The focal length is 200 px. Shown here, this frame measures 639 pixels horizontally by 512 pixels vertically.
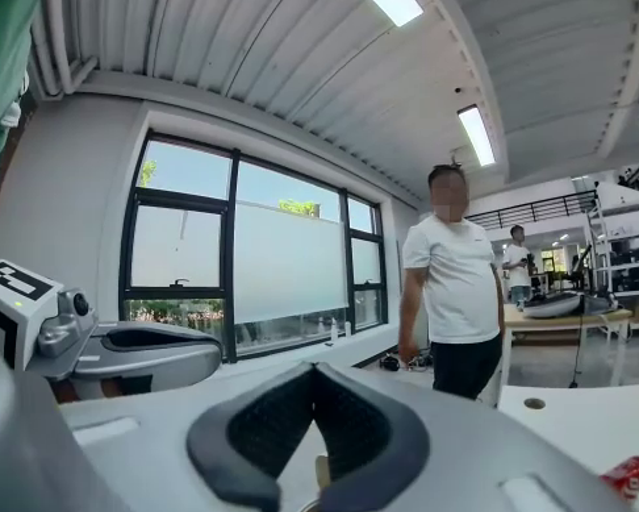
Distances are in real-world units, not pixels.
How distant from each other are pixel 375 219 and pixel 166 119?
333.4cm

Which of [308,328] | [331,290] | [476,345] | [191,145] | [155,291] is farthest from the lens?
[331,290]

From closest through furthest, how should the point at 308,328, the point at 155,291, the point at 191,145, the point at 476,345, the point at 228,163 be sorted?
the point at 476,345
the point at 155,291
the point at 191,145
the point at 228,163
the point at 308,328

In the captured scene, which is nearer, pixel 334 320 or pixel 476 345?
pixel 476 345

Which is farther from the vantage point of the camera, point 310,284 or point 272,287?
point 310,284

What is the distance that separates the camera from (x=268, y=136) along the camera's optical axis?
192.2cm

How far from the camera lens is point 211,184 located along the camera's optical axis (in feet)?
5.893

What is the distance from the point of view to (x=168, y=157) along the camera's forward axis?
1.536m

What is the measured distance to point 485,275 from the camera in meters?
0.782

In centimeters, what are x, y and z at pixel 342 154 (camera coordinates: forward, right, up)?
(253.3, 31.2, 137.2)

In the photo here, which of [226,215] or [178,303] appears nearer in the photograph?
[178,303]

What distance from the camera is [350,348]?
2282 millimetres

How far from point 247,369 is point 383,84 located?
286.8 centimetres

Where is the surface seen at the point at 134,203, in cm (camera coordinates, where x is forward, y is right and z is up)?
(127.9, -153.8, 45.8)

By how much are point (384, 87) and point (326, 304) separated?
2523 mm

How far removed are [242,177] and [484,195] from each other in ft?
13.434

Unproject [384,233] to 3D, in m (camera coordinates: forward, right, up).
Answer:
(3.480, 1.169, 0.407)

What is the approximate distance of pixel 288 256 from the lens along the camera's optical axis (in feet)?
7.486

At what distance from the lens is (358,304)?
298.8cm

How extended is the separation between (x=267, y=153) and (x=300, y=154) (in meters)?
0.378

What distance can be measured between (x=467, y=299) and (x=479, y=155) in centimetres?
220.7

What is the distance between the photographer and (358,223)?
330.4 centimetres

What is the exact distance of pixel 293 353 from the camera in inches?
77.07
